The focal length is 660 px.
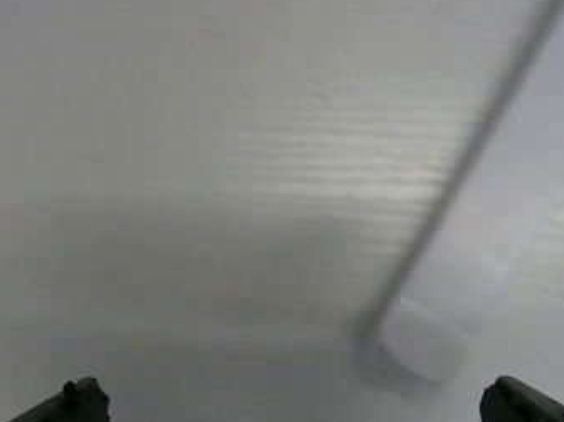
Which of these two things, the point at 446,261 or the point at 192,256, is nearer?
the point at 446,261

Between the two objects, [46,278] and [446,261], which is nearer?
[446,261]

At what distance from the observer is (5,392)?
23.4cm

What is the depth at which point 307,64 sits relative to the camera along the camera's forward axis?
9.01 inches

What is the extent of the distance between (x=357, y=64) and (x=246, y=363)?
0.109 metres

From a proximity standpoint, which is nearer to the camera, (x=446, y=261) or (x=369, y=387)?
(x=446, y=261)

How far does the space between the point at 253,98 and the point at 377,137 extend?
4.4 cm

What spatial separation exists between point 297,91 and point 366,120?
0.025 metres

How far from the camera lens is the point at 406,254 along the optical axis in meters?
0.226

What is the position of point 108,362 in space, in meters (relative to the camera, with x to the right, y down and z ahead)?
(-0.062, 0.054, 0.232)

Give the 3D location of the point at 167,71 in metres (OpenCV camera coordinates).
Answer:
(-0.039, -0.047, 0.232)

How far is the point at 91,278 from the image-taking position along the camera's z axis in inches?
9.17

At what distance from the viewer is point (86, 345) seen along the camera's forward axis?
23.3 cm

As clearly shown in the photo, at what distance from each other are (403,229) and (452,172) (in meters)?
0.025

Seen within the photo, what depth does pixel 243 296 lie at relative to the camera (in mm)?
229

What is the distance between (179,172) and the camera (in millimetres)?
231

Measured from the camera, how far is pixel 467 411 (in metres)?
0.224

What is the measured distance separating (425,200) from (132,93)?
106mm

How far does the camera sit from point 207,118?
0.231 m

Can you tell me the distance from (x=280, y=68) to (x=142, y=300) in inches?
3.65

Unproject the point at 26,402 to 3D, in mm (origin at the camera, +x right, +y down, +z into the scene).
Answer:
(-92, 69, 234)
